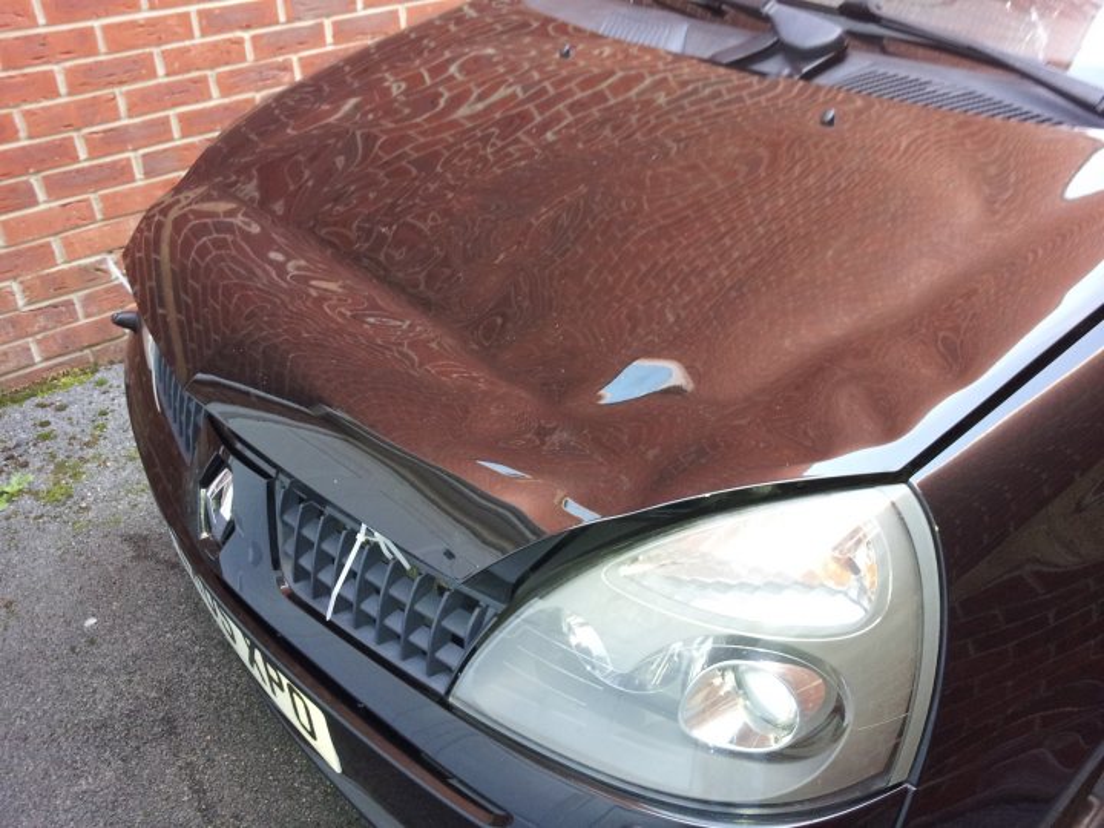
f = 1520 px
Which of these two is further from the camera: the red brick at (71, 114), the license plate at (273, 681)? The red brick.
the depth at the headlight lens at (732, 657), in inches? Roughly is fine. 53 inches.
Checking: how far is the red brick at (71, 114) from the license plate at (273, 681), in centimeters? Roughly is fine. 156 centimeters.
